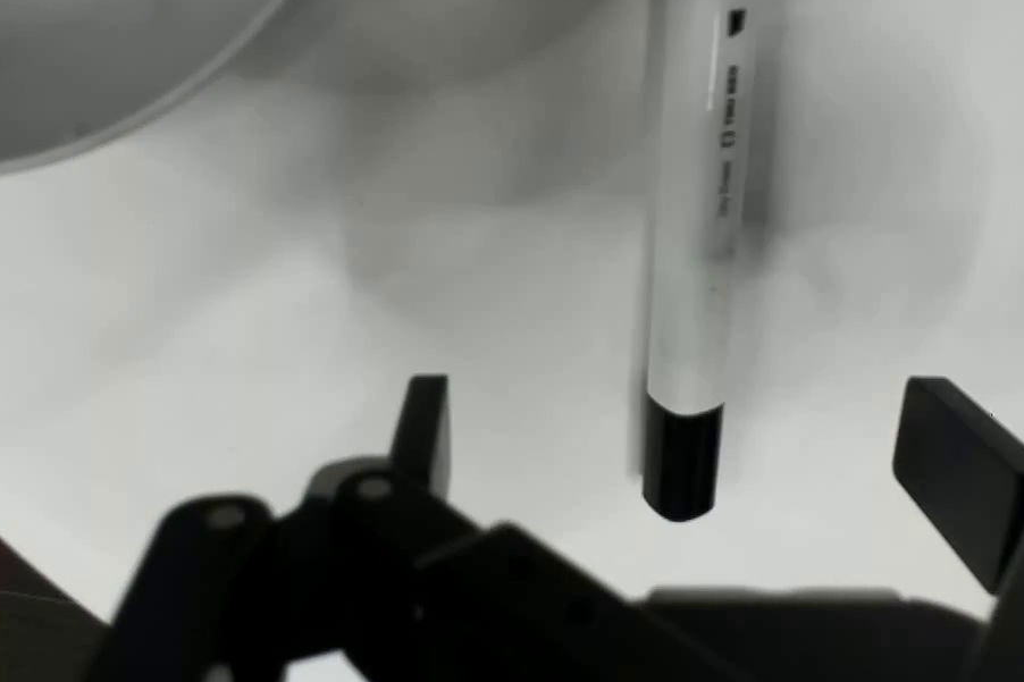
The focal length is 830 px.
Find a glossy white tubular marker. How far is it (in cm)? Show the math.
Pixel: (703, 45)
Endpoints: (651, 223), (738, 228)
Span in pixels = sqrt((738 - 651)^2 + (228 - 223)^2) = 87 px
Real span: about 2.1 cm
Depth = focal length * real span / span in pixels = 830 * 2.1 / 87 = 20.0 cm
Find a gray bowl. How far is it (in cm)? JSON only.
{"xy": [6, 25], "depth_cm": 16.3}
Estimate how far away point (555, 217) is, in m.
0.204
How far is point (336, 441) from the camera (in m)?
0.235
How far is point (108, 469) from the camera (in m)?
0.238
